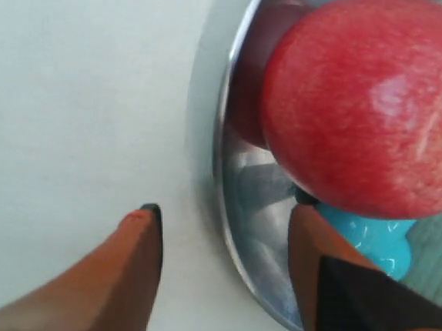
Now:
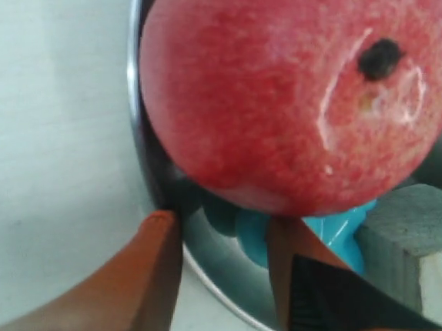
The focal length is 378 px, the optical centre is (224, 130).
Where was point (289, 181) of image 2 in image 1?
moved
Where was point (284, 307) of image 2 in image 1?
on the gripper
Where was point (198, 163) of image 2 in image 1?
moved
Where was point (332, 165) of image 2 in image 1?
moved
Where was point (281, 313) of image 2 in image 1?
on the gripper
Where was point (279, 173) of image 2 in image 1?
moved
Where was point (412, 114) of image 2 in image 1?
out of view
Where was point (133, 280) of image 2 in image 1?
on the gripper
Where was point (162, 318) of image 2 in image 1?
on the gripper
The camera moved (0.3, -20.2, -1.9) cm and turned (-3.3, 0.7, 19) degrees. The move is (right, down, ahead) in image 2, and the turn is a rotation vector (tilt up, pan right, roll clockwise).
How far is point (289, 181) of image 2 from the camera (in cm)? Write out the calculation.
Match in image 1: it moved, so can't triangulate
Estimated depth ≈ 7.8 cm
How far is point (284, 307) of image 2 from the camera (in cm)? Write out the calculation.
Match in image 1: it moves with the camera, so can't triangulate
Estimated depth ≈ 9.9 cm
